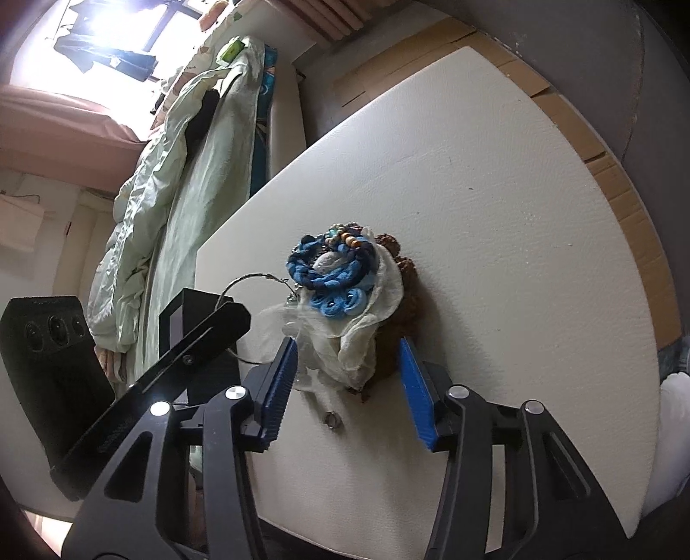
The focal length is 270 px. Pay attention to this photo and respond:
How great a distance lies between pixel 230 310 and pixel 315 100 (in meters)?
1.31

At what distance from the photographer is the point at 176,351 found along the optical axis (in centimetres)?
10.7

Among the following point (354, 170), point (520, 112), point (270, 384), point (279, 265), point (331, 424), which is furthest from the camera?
point (279, 265)

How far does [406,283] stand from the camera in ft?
0.45

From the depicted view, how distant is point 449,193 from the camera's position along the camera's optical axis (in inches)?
5.56

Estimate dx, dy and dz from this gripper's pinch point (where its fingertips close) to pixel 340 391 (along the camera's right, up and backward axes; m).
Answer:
(-0.004, -0.039, -0.034)

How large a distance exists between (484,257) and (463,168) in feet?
0.18

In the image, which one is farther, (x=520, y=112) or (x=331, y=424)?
(x=331, y=424)

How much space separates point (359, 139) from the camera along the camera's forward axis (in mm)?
198

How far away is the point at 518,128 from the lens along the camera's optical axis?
11.4 centimetres

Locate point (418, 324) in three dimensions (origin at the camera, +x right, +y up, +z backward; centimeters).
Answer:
(4.0, -2.6, -13.9)

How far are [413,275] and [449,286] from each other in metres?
0.02

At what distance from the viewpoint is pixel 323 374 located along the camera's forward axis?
14.6cm

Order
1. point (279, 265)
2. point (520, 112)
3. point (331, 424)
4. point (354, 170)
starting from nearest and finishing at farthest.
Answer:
point (520, 112)
point (331, 424)
point (354, 170)
point (279, 265)

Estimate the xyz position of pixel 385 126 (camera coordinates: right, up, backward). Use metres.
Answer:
(0.031, 0.118, -0.182)

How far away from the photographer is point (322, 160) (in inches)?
8.75

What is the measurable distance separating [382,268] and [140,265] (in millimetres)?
956

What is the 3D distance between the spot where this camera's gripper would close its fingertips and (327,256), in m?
0.05

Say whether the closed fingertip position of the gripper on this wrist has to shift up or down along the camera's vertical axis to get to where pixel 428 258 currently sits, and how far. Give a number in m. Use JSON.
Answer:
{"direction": "up", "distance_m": 0.047}

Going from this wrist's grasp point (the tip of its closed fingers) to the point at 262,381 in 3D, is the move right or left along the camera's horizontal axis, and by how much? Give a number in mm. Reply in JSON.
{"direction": "left", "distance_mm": 31}

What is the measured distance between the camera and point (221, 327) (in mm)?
123

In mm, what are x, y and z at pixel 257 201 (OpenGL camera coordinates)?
(-100, 85, -282)

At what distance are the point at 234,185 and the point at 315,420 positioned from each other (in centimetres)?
49.2

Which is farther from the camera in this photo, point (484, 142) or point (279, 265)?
point (279, 265)

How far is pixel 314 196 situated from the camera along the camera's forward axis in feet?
0.72

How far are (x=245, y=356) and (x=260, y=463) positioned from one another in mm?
109

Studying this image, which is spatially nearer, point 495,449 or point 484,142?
point 495,449
